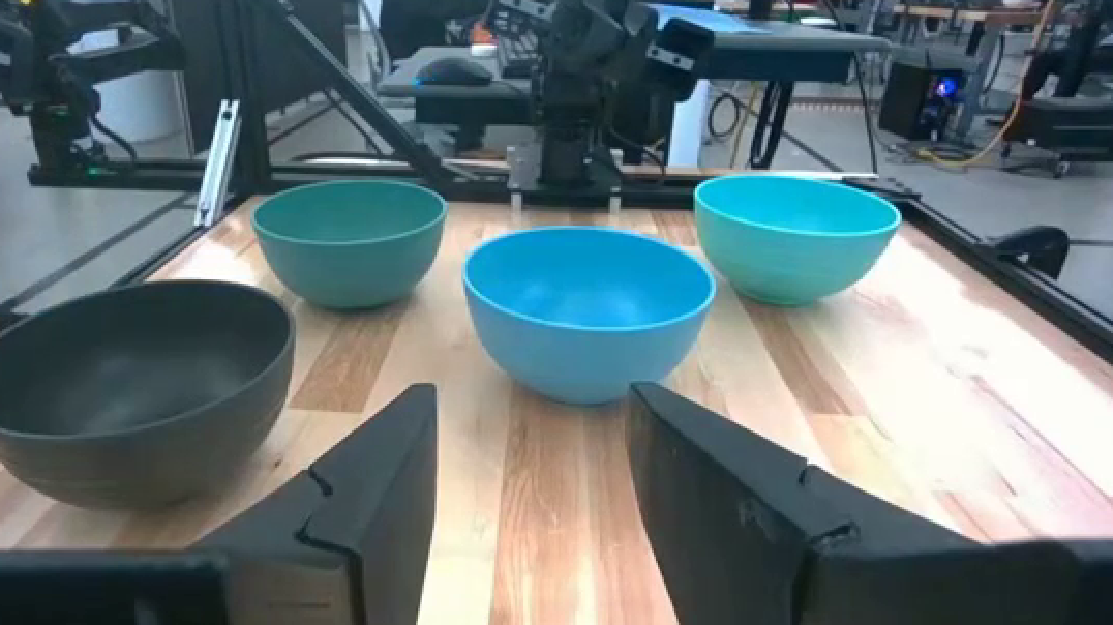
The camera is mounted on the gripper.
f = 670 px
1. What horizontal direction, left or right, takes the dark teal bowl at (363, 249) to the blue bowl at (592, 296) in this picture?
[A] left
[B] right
[B] right
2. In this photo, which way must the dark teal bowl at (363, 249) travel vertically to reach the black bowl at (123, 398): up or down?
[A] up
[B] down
[B] down
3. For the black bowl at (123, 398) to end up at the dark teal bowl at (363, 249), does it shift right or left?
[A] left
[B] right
[B] right
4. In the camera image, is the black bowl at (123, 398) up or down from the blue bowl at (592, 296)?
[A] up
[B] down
[B] down
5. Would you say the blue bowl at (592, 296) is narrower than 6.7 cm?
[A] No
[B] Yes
[A] No
